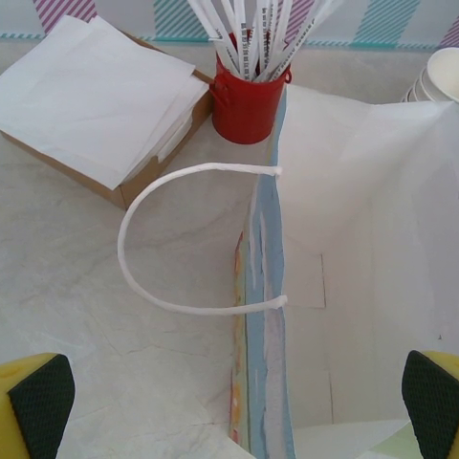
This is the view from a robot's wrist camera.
Q1. Suppose the bag at column 387, row 272 moved straight down the image without any sideways drift. Would it end up in the left half of the frame?
A1. no

Q2. If this photo were printed as a transparency, would the bag at column 387, row 272 appear on the right or left when viewed face-down?
A2. left

